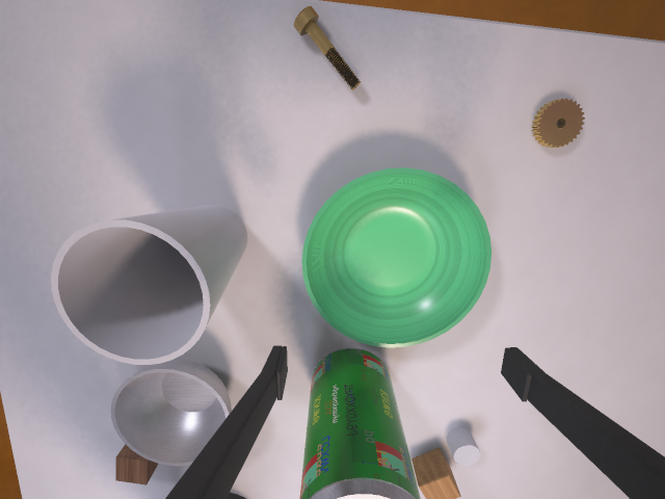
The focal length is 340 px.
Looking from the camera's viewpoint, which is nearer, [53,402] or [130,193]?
[130,193]

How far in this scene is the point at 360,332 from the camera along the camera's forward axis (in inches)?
9.62

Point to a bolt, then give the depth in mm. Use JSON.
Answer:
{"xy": [324, 44], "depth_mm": 205}

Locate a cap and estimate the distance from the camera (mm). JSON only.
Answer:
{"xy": [462, 446], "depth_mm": 281}

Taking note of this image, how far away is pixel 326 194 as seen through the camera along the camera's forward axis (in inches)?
9.54

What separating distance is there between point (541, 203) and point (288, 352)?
0.226 meters

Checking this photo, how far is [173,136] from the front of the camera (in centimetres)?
23.2

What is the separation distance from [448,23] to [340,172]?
0.373 feet

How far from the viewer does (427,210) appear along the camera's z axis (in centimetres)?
23.7

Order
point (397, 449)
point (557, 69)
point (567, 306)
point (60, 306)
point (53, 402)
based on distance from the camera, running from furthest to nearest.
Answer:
point (53, 402) > point (567, 306) > point (557, 69) > point (397, 449) > point (60, 306)

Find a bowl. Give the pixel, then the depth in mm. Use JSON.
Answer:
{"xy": [396, 257], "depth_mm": 251}

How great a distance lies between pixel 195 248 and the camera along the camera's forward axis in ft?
0.490

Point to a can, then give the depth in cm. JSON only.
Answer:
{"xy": [355, 432], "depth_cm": 19.0}

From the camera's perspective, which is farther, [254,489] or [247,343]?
[254,489]

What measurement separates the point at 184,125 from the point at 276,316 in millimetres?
155

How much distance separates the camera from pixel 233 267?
20.0 centimetres

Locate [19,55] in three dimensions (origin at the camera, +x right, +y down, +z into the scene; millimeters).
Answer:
(-203, -126, 218)

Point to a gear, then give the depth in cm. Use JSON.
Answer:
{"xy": [565, 120], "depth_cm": 22.1}

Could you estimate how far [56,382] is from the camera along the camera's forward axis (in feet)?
0.945

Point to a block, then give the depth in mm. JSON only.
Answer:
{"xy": [434, 476], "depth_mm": 284}

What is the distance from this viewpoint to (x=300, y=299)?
0.266 m

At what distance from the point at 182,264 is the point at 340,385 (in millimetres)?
138

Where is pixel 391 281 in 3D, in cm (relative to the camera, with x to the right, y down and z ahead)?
(4.5, 2.4, 25.6)
